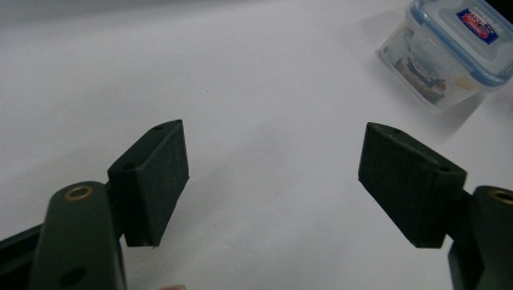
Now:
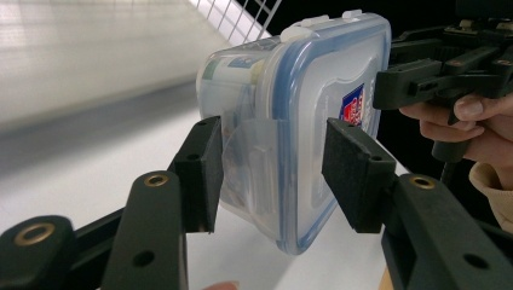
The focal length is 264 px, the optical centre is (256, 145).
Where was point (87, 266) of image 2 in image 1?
on the gripper
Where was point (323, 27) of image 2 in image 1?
out of view
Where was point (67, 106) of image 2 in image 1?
out of view
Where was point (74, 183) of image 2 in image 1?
[220, 18]
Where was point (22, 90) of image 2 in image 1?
out of view
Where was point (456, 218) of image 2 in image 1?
on the gripper
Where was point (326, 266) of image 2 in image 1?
[470, 155]
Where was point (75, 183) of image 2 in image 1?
[221, 19]
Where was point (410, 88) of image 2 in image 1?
moved
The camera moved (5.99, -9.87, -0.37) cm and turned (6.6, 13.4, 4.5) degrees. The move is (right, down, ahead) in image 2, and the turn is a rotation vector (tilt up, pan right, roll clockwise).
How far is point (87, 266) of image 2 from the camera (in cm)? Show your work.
In image 1: it moves with the camera, so can't triangulate
Depth: about 6.2 cm
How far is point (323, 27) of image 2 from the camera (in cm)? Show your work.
In image 1: out of view, so can't triangulate
Depth: about 11.4 cm
